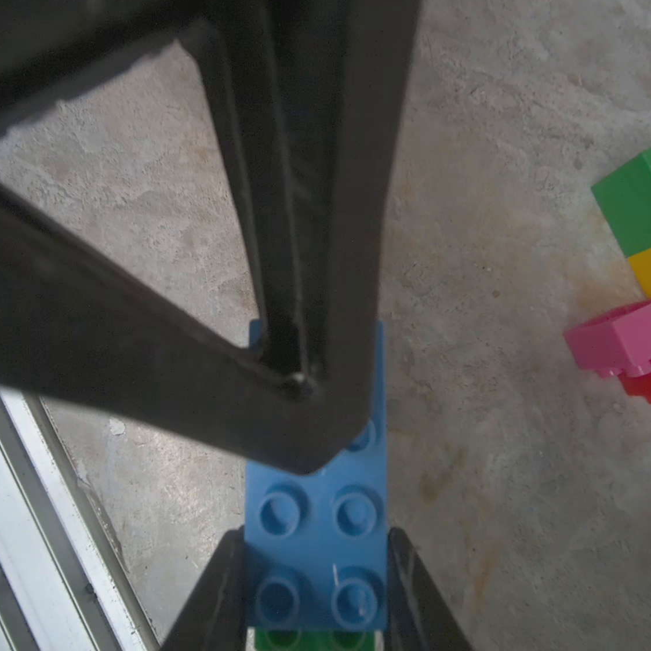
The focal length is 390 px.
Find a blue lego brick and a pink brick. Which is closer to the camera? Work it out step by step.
Blue lego brick: pixel (317, 528), depth ≈ 8.9 cm
Pink brick: pixel (615, 345), depth ≈ 16.8 cm
Depths: 8.9 < 16.8
Closer to the camera: blue lego brick
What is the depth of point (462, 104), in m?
0.213
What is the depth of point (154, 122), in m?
0.207
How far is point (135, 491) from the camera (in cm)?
18.2
